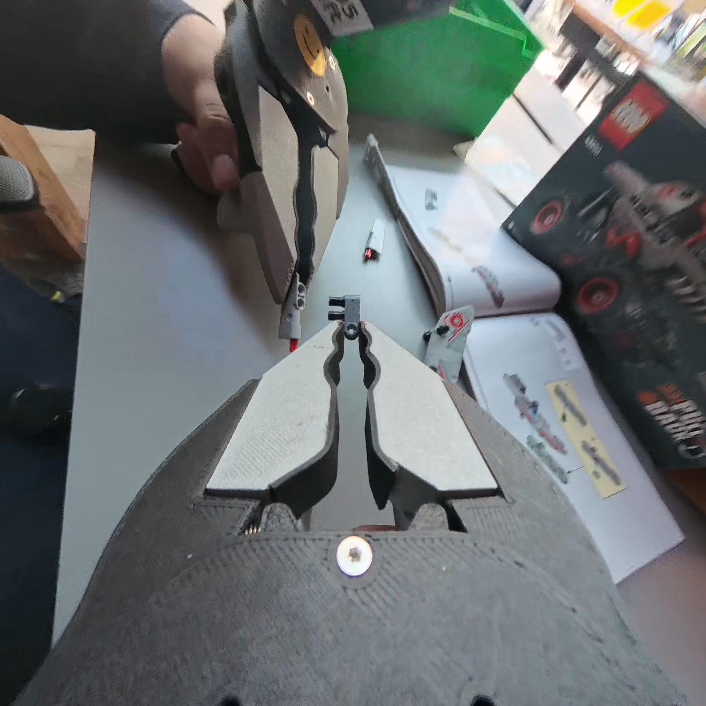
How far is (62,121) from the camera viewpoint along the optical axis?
21.1 cm

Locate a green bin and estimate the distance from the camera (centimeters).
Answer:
(431,68), 31.7 centimeters

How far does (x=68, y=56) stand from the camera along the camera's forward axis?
0.590 feet

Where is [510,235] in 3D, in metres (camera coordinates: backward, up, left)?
(-0.314, 0.125, -0.167)

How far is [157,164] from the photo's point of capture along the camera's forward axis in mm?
234

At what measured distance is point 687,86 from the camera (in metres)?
0.224

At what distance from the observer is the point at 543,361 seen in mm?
246

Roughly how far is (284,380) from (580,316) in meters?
0.289

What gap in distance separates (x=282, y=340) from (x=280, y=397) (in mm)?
113

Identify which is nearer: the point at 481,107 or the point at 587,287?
the point at 587,287

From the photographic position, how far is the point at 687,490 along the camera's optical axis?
0.744 ft

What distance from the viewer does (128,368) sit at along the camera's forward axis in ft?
0.536

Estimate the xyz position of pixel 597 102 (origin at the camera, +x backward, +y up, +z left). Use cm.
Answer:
(-200.6, 170.0, -165.7)

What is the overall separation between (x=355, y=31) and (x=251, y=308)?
0.560ft

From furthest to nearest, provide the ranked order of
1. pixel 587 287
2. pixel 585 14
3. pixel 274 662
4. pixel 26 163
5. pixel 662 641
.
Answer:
pixel 585 14
pixel 26 163
pixel 587 287
pixel 662 641
pixel 274 662

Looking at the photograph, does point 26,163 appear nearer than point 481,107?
No

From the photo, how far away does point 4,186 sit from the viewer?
11.21 inches

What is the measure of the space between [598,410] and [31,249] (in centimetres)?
134.8
